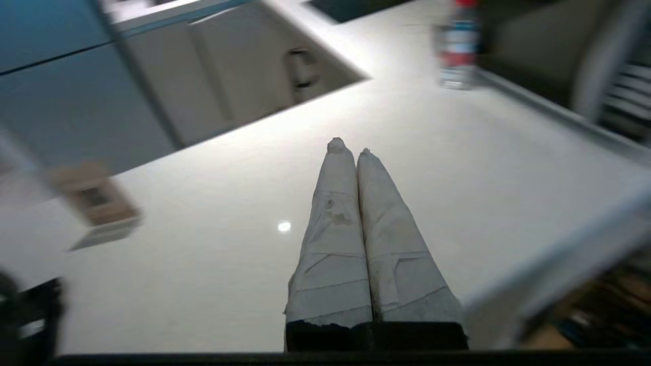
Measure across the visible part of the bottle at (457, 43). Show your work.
Real span ≈ 7.8 cm
Edge pixels: (443, 42), (476, 45)
Span in the image = √((476 - 443)² + (45 - 42)²) = 33 px
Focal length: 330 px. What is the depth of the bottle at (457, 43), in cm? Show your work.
Depth = focal length × real span / span in the image = 330 × 7.8 / 33 = 78.0 cm
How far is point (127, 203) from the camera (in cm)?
61.5
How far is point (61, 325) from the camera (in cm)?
50.0
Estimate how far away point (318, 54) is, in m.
1.161
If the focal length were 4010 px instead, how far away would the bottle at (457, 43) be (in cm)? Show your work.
Depth = focal length × real span / span in the image = 4010 × 7.8 / 33 = 947.8 cm
